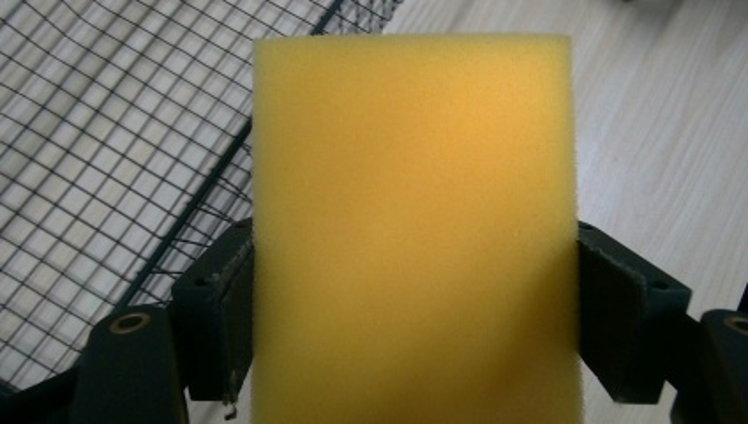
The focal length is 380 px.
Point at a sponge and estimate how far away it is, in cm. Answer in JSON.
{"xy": [415, 230], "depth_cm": 7.6}
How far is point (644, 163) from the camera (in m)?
0.220
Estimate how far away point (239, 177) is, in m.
0.204
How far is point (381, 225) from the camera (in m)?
0.076
